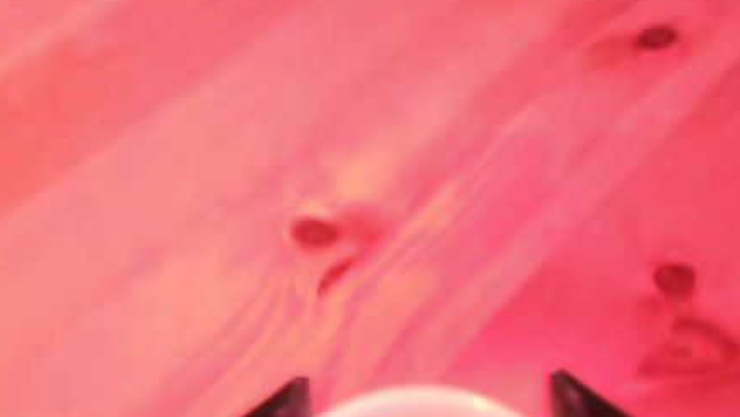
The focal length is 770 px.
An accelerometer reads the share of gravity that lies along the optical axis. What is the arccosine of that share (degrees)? 26 deg.
